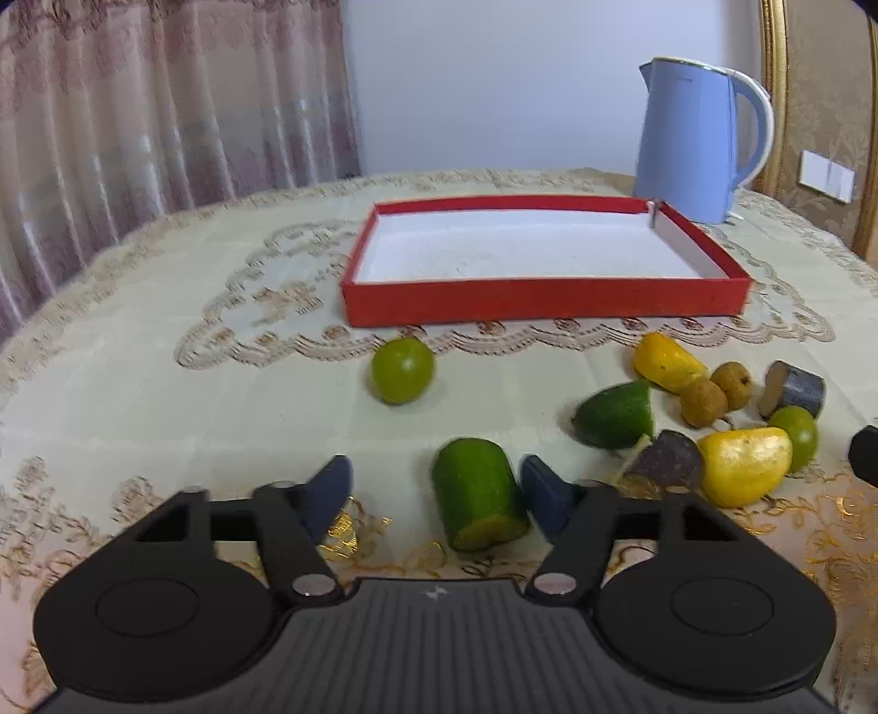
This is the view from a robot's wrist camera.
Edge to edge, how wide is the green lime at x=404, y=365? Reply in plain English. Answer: The estimated width of the green lime at x=404, y=365 is 34 mm.
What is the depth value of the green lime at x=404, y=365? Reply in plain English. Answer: From where the picture was taken, the green lime at x=404, y=365 is about 208 mm away.
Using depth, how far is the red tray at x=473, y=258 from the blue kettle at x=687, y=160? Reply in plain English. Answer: Going straight from the red tray at x=473, y=258 to the blue kettle at x=687, y=160 covers 356 mm.
